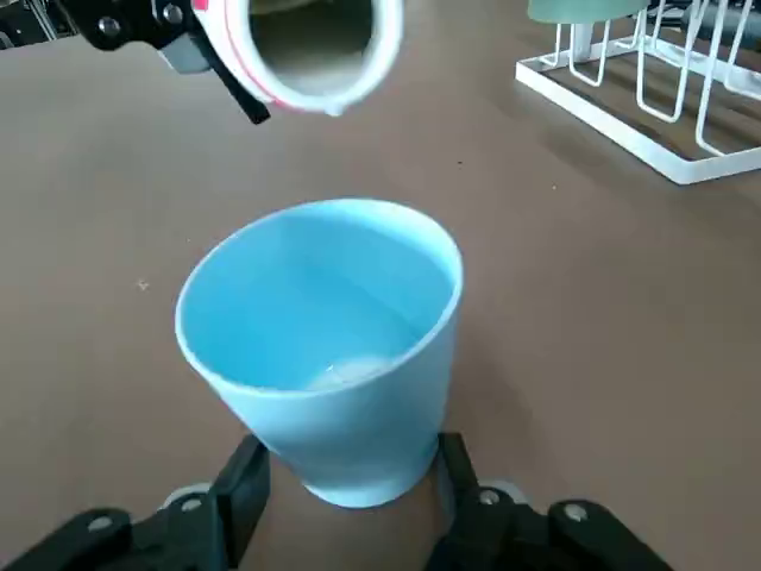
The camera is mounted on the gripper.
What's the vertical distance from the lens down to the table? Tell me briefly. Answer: It's 16.0 centimeters up.
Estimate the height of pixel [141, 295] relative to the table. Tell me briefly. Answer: It's 0.0 centimeters up.
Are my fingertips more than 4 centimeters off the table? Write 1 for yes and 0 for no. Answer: 0
